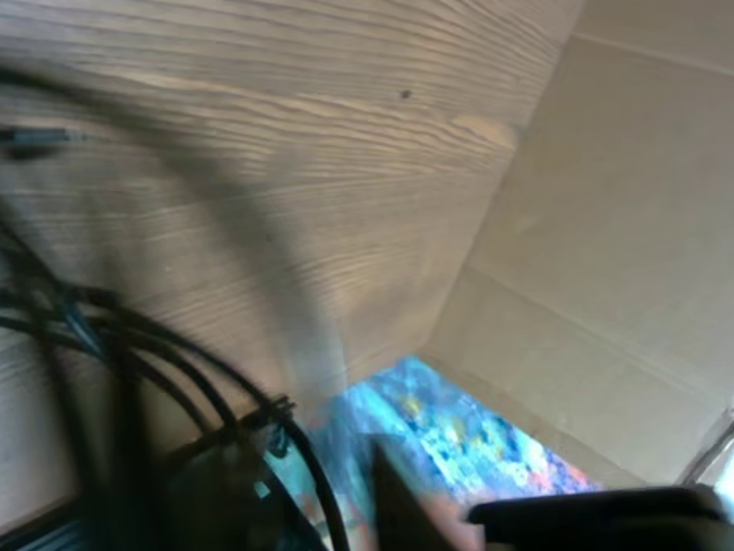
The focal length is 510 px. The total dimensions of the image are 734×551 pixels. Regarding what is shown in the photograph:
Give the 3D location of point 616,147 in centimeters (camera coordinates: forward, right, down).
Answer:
(75.4, 34.8, -18.0)

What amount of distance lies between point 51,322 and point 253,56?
22.4 cm

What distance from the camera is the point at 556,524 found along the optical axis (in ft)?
0.44

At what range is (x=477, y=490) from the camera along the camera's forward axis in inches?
39.00

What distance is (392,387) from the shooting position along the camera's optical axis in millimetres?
1063

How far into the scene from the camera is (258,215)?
0.43 meters

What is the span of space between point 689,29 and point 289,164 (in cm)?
58.3

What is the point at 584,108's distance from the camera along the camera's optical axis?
0.77 metres

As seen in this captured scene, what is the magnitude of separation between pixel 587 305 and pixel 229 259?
23.39 inches

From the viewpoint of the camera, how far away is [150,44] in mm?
282

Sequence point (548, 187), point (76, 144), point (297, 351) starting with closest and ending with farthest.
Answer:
point (76, 144), point (297, 351), point (548, 187)

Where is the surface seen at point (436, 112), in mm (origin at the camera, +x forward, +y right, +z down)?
(574, 75, -179)

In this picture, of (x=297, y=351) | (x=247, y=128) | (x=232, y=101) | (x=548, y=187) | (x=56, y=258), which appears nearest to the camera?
(x=56, y=258)

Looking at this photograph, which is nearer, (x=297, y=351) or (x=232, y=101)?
(x=232, y=101)

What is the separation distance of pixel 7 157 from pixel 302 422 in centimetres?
54.8

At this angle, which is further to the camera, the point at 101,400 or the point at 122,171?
the point at 101,400

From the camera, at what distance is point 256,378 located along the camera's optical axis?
55.9cm

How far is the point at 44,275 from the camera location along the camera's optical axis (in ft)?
0.98

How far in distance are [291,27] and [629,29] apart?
0.57 meters

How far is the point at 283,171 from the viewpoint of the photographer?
42.6 cm

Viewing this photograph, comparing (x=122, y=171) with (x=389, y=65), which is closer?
(x=122, y=171)

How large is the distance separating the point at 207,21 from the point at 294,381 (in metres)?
0.44

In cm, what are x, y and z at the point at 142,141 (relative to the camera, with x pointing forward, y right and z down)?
(30.8, -14.0, -8.4)
